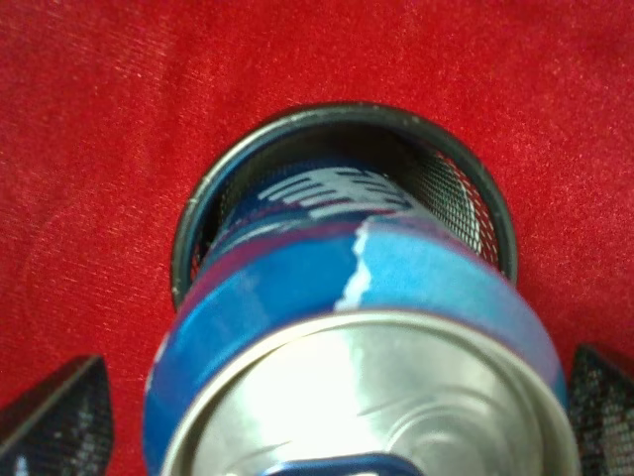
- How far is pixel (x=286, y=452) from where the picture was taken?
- ~7.8cm
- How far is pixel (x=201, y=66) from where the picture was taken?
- ~23.2cm
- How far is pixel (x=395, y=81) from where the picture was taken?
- ~23.9cm
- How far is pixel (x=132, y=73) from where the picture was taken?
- ~23.0cm
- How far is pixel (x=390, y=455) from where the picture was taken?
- ~7.9cm
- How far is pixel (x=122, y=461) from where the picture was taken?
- ~27.1cm
